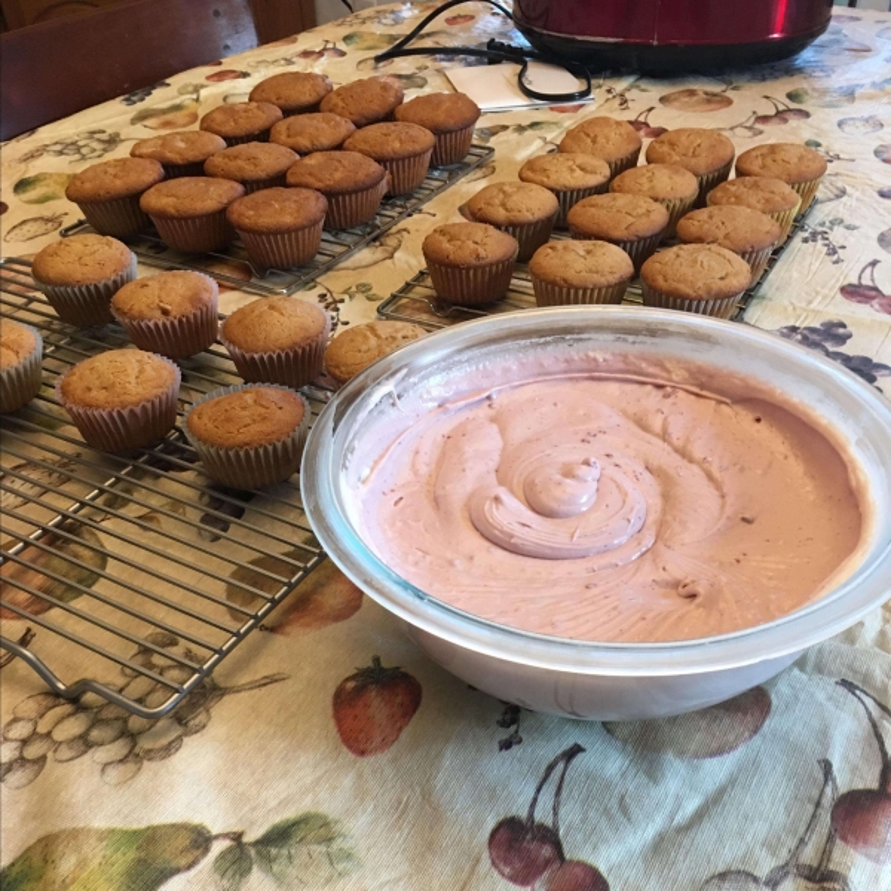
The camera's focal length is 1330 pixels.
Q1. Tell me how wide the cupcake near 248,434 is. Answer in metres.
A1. 0.07 metres

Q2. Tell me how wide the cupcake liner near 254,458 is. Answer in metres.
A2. 0.06 metres

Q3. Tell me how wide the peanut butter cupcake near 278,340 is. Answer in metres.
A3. 0.07 metres

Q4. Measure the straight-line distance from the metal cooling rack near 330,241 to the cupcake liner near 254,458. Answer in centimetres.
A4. 34 centimetres

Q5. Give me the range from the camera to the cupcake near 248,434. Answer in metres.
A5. 0.75 metres

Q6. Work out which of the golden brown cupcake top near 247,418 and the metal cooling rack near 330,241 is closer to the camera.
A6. the golden brown cupcake top

